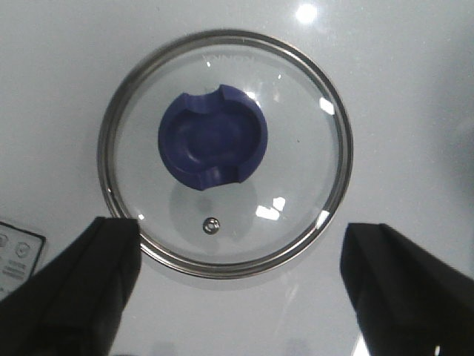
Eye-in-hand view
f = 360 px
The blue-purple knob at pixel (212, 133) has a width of 6.1 centimetres.
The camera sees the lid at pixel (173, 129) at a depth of 20.6 centimetres.
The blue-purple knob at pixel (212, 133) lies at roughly 20.9 centimetres from the camera.
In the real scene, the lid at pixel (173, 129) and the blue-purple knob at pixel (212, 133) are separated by 2.2 centimetres, point to point.
